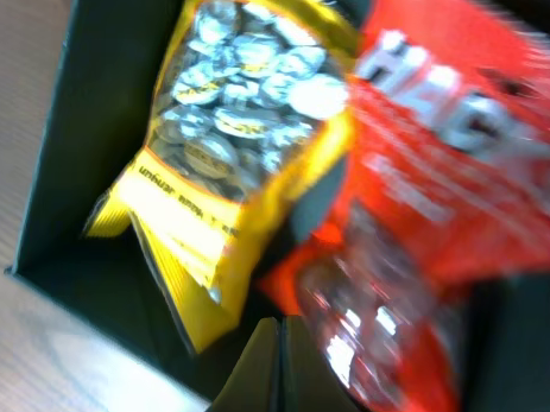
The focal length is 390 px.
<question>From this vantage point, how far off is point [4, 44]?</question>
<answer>233 mm.</answer>
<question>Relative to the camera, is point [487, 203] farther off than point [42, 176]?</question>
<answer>No.</answer>
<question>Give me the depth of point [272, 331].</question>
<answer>85 mm.</answer>
